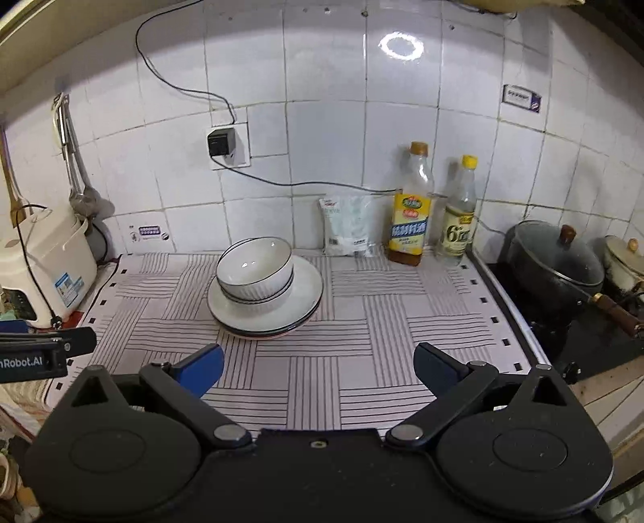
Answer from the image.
Prompt: Tell me: the surface at (143,208) or the surface at (229,330), which is nearer the camera?
Response: The surface at (229,330)

Prompt: Tell me: the surface at (262,213) or the surface at (457,71), which is nearer the camera?
Response: The surface at (457,71)

Prompt: distance camera the surface at (401,36)
Response: ~41.0 centimeters

Prompt: From the camera, how far is the surface at (142,107)?
Response: ~46.9 centimeters

Prompt: Say the depth of the surface at (140,341).
Response: ~46.3 centimeters

